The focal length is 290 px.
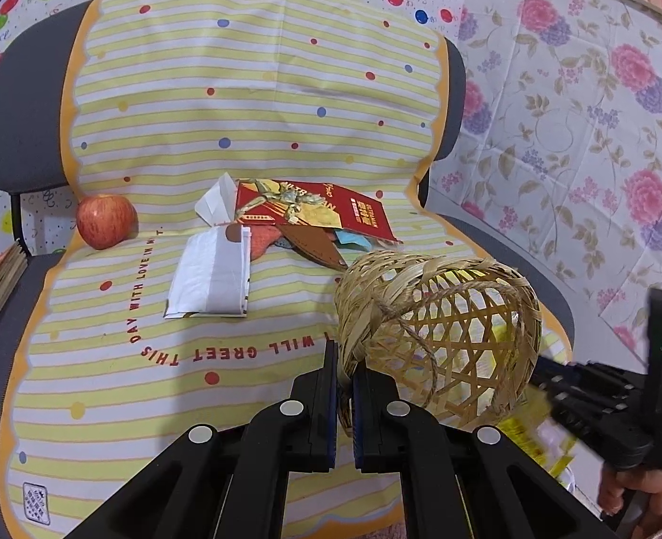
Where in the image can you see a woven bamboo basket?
(440,334)

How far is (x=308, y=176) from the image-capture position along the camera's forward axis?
41.2 cm

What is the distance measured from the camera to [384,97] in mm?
380

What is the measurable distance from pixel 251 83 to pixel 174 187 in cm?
15.9

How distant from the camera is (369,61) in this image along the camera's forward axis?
34.8 centimetres

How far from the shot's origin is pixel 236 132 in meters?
0.32

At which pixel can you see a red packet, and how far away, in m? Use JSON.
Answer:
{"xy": [314, 210], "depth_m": 0.327}

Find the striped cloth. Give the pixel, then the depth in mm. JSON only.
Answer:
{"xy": [254, 110], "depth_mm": 314}

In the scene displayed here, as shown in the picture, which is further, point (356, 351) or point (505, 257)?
point (505, 257)

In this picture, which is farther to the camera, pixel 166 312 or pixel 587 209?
pixel 587 209

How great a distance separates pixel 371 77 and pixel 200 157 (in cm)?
26.1

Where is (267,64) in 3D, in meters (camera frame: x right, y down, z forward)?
(-0.080, -0.251, 0.291)

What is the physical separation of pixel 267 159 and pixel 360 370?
0.33m

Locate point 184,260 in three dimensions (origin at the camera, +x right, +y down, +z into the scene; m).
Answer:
(-0.137, -0.009, 0.251)

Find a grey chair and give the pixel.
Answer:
[26, 110]

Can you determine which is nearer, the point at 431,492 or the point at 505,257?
the point at 431,492

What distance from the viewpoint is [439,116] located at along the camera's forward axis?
425mm

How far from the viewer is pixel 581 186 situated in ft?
1.37

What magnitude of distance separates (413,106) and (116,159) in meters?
0.43

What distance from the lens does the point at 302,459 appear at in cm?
6.3

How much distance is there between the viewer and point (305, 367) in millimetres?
193

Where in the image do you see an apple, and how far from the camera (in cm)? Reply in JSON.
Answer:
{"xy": [105, 221], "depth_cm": 26.4}
